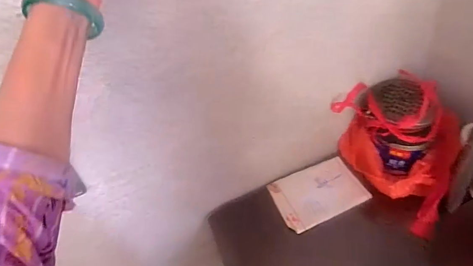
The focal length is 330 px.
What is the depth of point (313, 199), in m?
0.72
